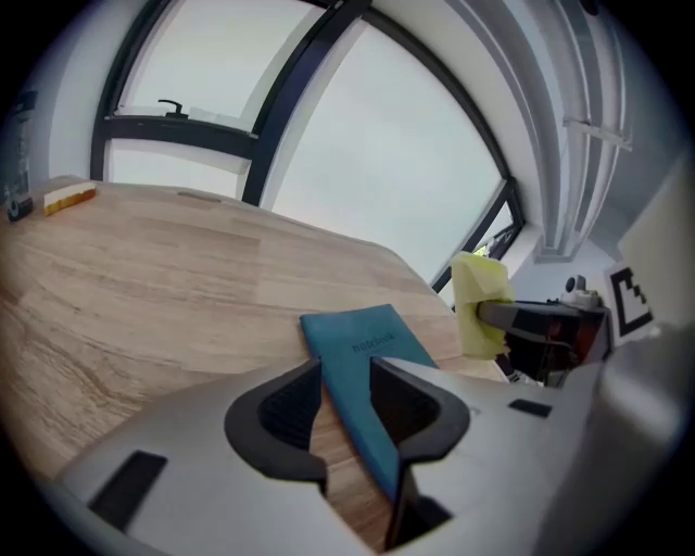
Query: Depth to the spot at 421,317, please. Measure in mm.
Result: Approximately 310 mm.
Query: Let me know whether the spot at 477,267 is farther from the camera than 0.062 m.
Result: Yes.
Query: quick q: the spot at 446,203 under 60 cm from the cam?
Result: No.
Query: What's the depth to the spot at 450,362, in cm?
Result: Approximately 23.0 cm.
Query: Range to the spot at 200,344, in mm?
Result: Approximately 103 mm.
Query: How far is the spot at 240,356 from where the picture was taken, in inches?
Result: Approximately 4.5 in.
